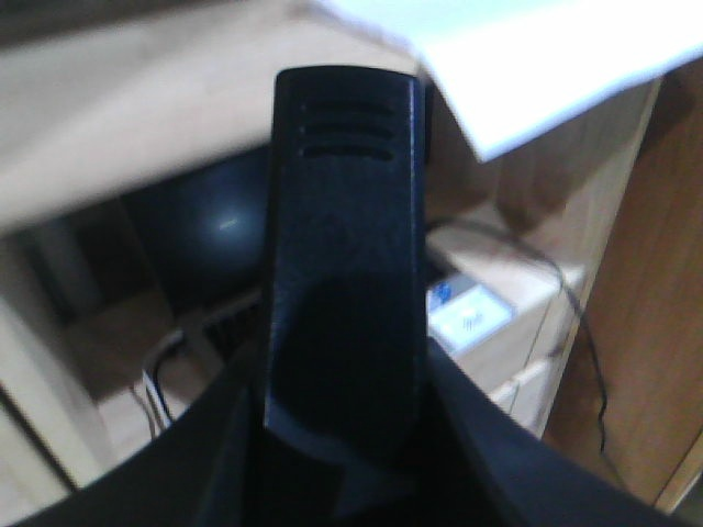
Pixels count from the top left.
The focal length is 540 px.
distance from point 265,313 to the black stapler @ 346,197:
3 centimetres
measured depth of the black stapler @ 346,197:
10 centimetres
less depth (point 393,248 vs point 73,138):
point 393,248
